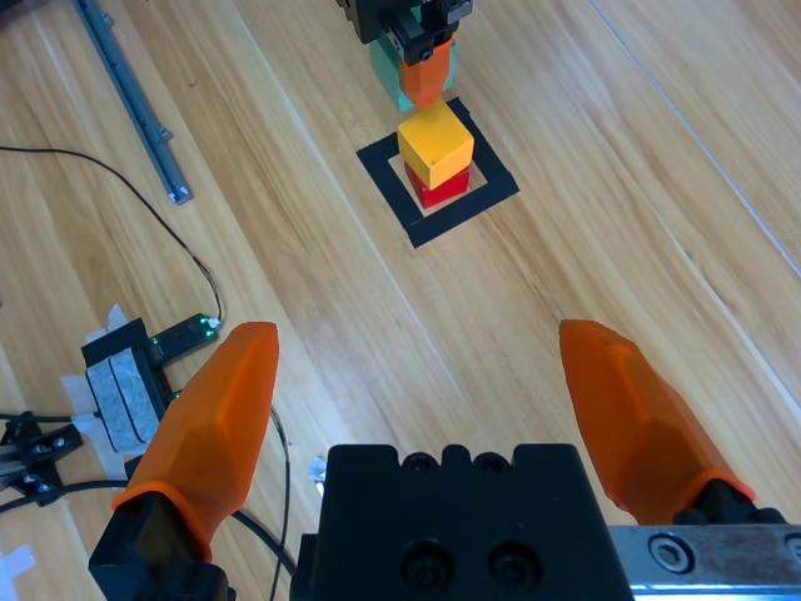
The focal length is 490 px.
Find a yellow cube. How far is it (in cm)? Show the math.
Position in the image: (434, 143)
Opposite edges: (416, 114), (456, 175)
Apparent size = sqrt((456 - 416)^2 + (175 - 114)^2) = 73 px
Real size ≈ 5.2 cm
Depth = focal length * real size / apparent size = 490 * 5.2 / 73 = 34.9 cm
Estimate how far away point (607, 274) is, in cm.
39.9
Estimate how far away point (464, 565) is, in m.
0.065
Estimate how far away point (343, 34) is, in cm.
44.9
